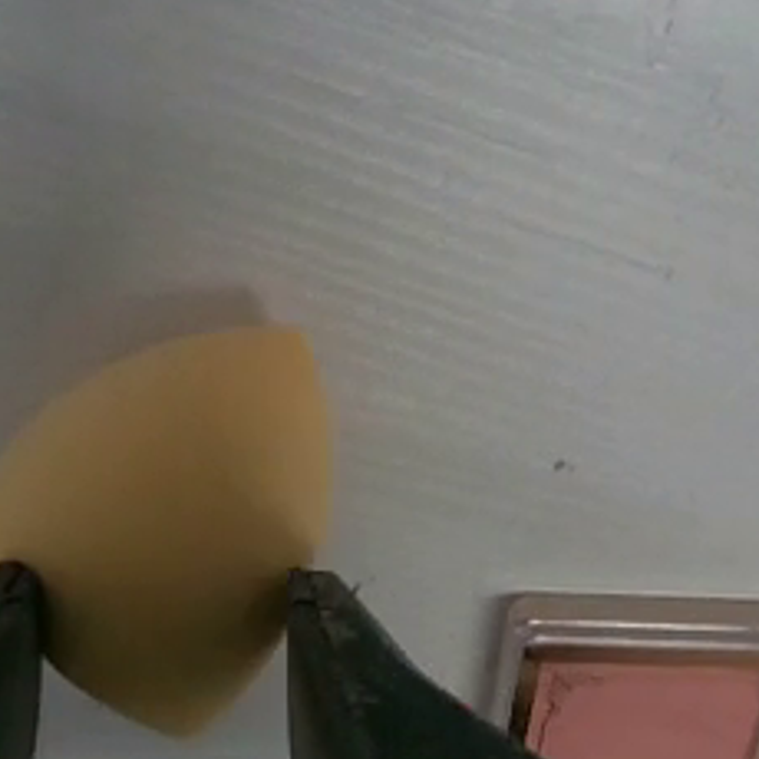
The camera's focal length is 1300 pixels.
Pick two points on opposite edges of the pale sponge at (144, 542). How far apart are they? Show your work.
Real size ≈ 4.9 cm
Edges: (55, 661), (300, 334)
Apparent size = √((300 - 55)² + (661 - 334)²) = 409 px
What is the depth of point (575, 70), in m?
0.15
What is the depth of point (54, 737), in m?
0.20
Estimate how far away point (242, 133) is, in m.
0.15
